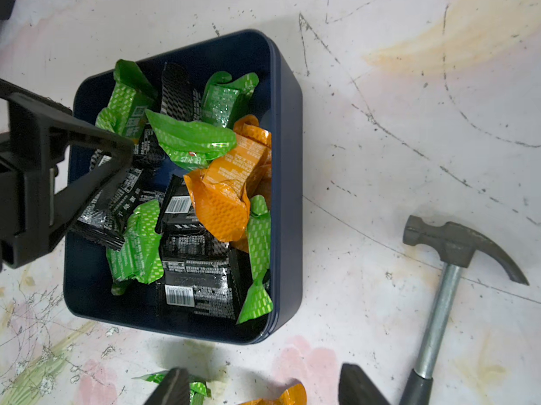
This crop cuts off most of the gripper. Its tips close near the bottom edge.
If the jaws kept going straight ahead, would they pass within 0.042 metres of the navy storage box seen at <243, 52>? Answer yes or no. no
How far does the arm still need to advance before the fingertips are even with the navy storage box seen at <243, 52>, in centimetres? I'd say 17.3 centimetres.
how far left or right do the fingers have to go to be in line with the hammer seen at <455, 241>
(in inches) Maybe 4.5 inches right.
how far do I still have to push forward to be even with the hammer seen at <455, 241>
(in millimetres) Looks like 87 millimetres.
